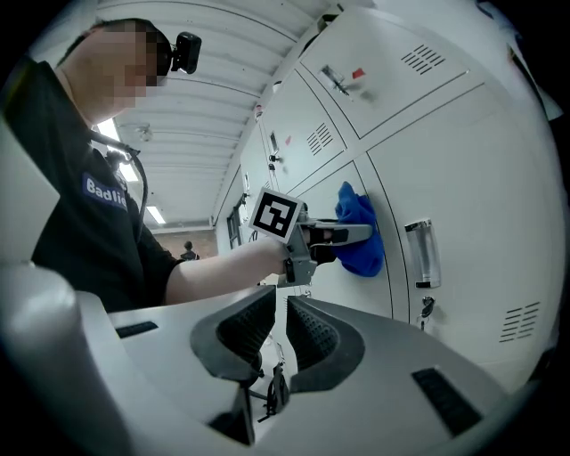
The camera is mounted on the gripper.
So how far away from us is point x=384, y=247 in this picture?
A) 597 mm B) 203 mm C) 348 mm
B)
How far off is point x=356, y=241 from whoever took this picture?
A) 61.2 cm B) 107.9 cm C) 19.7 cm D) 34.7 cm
C)
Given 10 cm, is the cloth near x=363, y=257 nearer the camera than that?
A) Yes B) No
B)
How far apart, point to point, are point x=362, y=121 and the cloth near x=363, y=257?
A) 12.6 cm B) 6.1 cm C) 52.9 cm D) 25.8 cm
D)
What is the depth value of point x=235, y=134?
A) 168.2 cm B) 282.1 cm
A)
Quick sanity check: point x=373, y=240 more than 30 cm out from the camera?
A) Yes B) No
B)
